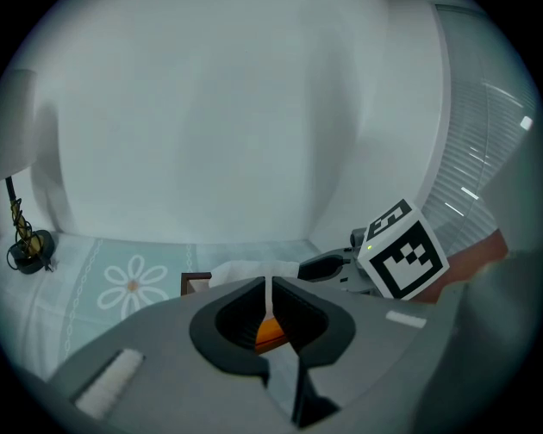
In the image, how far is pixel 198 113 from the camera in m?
0.198

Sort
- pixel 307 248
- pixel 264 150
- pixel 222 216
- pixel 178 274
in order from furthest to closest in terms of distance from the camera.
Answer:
pixel 307 248 → pixel 222 216 → pixel 264 150 → pixel 178 274

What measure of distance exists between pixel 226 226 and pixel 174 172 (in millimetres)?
202

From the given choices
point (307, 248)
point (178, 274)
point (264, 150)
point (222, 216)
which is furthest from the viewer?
point (307, 248)

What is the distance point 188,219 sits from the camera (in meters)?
0.305

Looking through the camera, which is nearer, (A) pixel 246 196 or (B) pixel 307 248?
(A) pixel 246 196

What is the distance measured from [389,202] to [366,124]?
31.0 centimetres

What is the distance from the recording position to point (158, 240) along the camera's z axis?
0.286 m

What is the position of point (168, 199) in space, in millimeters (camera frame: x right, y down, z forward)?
(-240, -42, 256)

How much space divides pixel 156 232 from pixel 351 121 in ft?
2.307

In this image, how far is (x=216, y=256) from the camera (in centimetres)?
34.0

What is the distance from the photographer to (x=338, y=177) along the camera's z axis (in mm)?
474

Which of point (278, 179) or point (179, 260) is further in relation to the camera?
point (278, 179)

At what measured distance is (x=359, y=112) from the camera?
35.1 centimetres

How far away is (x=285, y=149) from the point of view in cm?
33.1

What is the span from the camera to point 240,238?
1.378 ft

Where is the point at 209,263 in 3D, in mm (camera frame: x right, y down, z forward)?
(-161, 120, 311)

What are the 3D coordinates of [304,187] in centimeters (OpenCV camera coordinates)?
(11.4, -10.2, 43.3)

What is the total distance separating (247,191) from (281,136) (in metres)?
0.172

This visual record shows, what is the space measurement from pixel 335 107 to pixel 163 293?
2.176 ft

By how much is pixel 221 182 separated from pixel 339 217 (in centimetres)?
43.6

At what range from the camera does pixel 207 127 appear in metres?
0.223

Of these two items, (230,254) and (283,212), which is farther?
(283,212)
